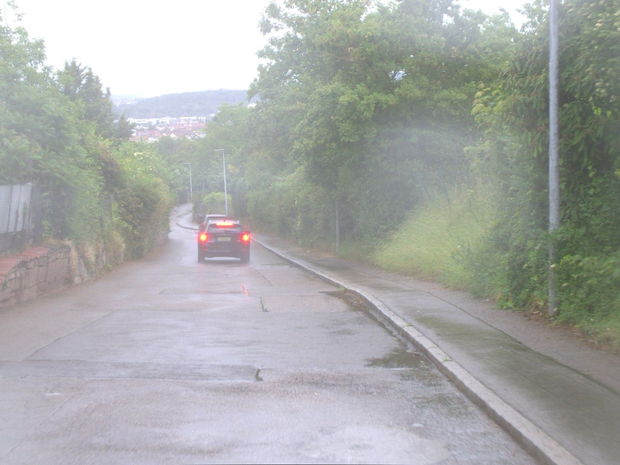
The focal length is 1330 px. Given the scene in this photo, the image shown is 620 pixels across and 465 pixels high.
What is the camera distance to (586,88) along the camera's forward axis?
1519cm

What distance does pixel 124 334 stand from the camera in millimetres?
16464

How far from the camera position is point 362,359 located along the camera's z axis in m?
13.7

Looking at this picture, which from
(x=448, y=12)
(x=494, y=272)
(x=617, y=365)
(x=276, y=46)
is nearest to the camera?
(x=617, y=365)

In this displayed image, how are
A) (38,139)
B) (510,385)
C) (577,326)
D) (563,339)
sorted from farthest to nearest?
(38,139), (577,326), (563,339), (510,385)

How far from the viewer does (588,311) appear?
1487 centimetres

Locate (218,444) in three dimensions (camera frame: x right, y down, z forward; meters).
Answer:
(-0.61, 1.40, 8.86)

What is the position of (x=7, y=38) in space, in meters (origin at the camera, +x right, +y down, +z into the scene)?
(-8.62, -5.47, 37.65)

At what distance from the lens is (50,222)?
24501 millimetres

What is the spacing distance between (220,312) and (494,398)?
11.3m

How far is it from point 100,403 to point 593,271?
672cm

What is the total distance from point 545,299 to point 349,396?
6.66 m

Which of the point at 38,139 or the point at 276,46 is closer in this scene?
the point at 38,139

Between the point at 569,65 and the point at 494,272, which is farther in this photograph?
the point at 494,272

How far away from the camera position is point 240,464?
26.7ft

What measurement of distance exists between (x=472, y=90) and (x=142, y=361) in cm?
2273

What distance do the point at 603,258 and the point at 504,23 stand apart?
27700 mm

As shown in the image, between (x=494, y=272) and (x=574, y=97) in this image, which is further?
(x=494, y=272)

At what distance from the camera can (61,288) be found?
23.9 metres

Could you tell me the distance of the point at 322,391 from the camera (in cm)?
1176

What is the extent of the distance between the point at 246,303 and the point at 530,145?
750 cm

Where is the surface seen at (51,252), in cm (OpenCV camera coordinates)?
(-449, 35, 2300)

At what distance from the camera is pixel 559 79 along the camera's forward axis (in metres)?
15.4
